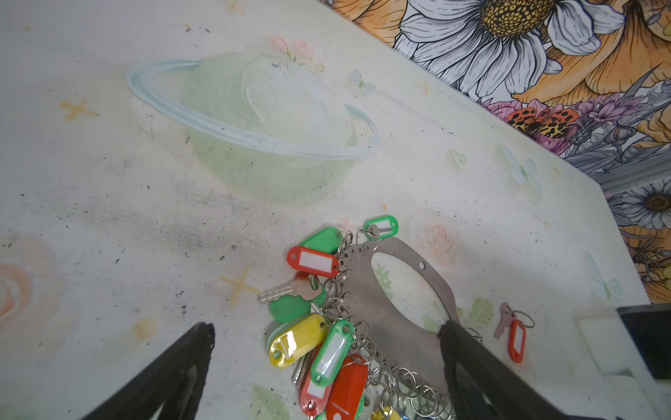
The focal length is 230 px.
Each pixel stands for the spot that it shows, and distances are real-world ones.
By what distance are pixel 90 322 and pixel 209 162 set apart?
0.13 m

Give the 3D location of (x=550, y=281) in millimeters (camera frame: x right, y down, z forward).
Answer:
(347, 116, 365)

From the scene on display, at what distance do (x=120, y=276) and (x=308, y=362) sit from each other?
0.15 meters

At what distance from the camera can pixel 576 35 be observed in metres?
0.41

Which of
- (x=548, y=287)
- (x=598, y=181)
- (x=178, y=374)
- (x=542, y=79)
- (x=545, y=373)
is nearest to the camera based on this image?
(x=178, y=374)

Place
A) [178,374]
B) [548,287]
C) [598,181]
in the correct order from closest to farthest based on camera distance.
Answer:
[178,374]
[548,287]
[598,181]

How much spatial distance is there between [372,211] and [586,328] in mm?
391

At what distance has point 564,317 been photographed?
1.137ft

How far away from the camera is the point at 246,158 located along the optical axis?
0.23m

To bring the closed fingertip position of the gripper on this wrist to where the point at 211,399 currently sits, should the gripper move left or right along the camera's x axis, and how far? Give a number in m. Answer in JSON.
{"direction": "left", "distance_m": 0.077}

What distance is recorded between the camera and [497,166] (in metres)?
0.43

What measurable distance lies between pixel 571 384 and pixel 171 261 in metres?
0.48

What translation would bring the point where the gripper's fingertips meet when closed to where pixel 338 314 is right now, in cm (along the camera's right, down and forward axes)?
(1.1, 4.3, 11.5)

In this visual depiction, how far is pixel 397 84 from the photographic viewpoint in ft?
1.30

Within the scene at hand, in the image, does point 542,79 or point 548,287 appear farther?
point 542,79

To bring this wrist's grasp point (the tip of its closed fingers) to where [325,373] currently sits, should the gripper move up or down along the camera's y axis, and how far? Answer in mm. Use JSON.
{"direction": "down", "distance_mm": 74}

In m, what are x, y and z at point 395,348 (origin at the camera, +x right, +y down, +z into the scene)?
(0.065, 0.131, 0.225)

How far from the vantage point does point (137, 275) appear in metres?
0.17

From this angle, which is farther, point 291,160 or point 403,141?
point 403,141

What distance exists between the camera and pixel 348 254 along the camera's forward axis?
0.784ft

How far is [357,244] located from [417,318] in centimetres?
9.6

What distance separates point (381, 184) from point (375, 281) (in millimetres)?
112

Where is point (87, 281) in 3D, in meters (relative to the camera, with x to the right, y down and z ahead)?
(-0.158, 0.049, 0.155)

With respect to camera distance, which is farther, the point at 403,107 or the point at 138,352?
the point at 403,107

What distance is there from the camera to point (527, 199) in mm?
431

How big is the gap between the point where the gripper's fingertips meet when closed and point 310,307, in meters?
0.12

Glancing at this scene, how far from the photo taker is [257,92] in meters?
0.27
